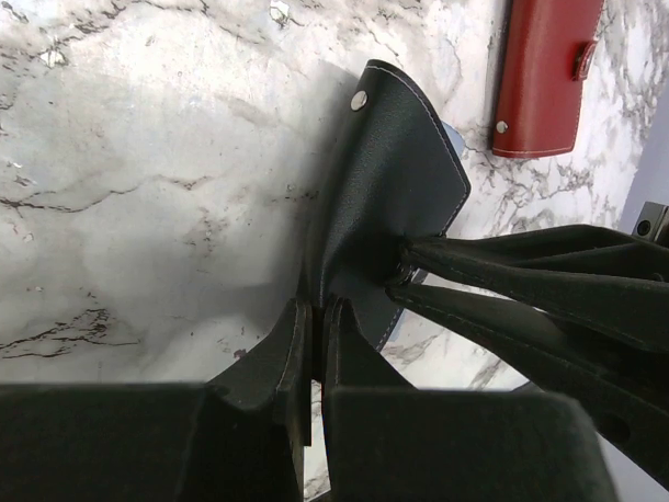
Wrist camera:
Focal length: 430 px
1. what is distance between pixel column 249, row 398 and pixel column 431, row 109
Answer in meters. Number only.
0.12
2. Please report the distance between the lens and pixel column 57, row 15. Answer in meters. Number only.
0.10
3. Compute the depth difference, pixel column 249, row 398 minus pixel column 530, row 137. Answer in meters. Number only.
-0.17
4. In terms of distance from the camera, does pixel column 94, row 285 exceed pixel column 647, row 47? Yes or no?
no
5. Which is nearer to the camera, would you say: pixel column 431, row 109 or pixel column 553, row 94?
pixel column 431, row 109
